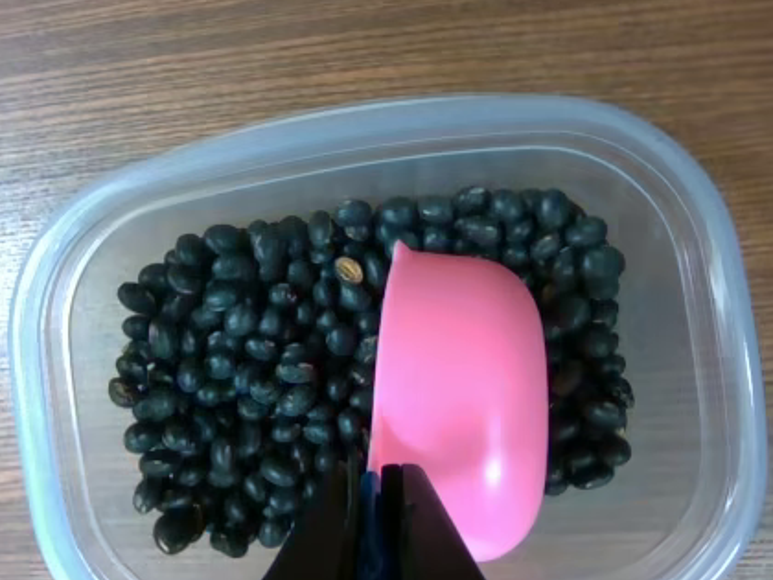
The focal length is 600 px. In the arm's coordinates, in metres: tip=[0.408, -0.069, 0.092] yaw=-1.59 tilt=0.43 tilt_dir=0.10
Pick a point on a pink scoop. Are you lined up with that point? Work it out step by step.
Pink scoop: at (466, 435)
Where the gripper would land: (395, 378)
Error right in the image ≈ 0.017 m
Error up in the image ≈ 0.002 m
Image right, in the arm's axes = (cos(yaw), sin(yaw)) = (cos(-1.59), sin(-1.59)) = (-0.019, -1.000)
Image up, in the arm's axes = (-sin(yaw), cos(yaw)) = (1.000, -0.019)
Move = error right · image right + error up · image up = 0.017 · (-0.019, -1.000) + 0.002 · (1.000, -0.019) = (0.002, -0.017) m
Target = tip + move = (0.408, -0.069) + (0.002, -0.017) = (0.410, -0.086) m
Distance to move = √(0.002² + (-0.017)²) = 0.017 m
Lined up (within 0.02 m)? 0.017 < 0.02, so yes
